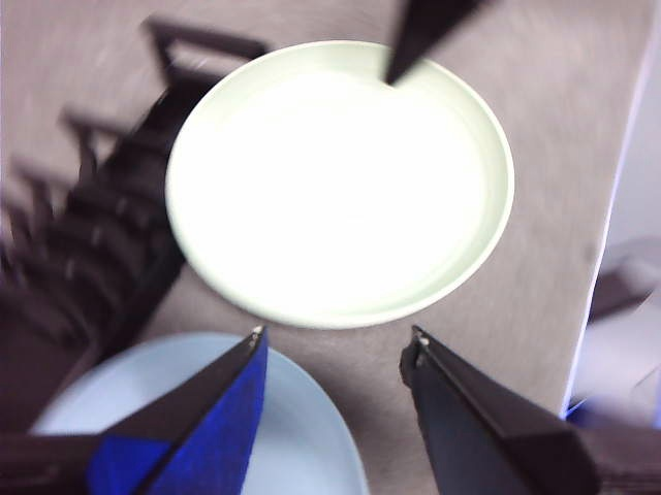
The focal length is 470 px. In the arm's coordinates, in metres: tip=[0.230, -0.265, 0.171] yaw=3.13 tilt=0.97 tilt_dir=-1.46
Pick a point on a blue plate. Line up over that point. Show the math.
Blue plate: pixel (300, 438)
Going straight down, the gripper lands at: (391, 455)
Error right in the image ≈ -0.051 m
Error up in the image ≈ 0.010 m
Image right, in the arm's axes = (cos(yaw), sin(yaw)) = (cos(3.13), sin(3.13)) = (-1.000, 0.012)
Image up, in the arm's axes = (-sin(yaw), cos(yaw)) = (-0.012, -1.000)
Move = error right × image right + error up × image up = -0.051 × (-1.000, 0.012) + 0.010 × (-0.012, -1.000) = (0.051, -0.011) m
Target = tip + move = (0.230, -0.265) + (0.051, -0.011) = (0.281, -0.276) m
Distance to move = √(0.051² + (-0.011)²) = 0.052 m
Lined up before the move (within 0.02 m)? 0.052 ≥ 0.02, so no
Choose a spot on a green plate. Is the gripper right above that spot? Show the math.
Green plate: pixel (341, 180)
Going straight down, the gripper lands at: (391, 455)
Error right in the image ≈ -0.018 m
Error up in the image ≈ 0.162 m
Image right, in the arm's axes = (cos(yaw), sin(yaw)) = (cos(3.13), sin(3.13)) = (-1.000, 0.012)
Image up, in the arm's axes = (-sin(yaw), cos(yaw)) = (-0.012, -1.000)
Move = error right × image right + error up × image up = -0.018 × (-1.000, 0.012) + 0.162 × (-0.012, -1.000) = (0.016, -0.162) m
Target = tip + move = (0.230, -0.265) + (0.016, -0.162) = (0.246, -0.427) m
Distance to move = √(0.016² + (-0.162)²) = 0.163 m
Lined up (within 0.02 m)? 0.163 ≥ 0.02, so no
